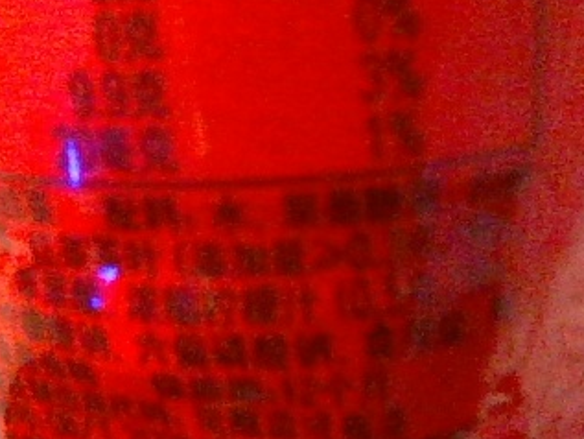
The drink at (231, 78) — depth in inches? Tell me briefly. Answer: Roughly 2.0 inches from the viewpoint.
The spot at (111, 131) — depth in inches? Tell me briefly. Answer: Roughly 2.1 inches from the viewpoint.
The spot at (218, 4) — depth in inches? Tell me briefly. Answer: Roughly 1.9 inches from the viewpoint.
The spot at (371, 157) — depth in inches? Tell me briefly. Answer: Roughly 2.1 inches from the viewpoint.
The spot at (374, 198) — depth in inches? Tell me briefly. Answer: Roughly 2.2 inches from the viewpoint.
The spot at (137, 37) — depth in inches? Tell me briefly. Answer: Roughly 2.0 inches from the viewpoint.
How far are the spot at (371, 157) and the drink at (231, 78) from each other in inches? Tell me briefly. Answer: Roughly 0.5 inches.
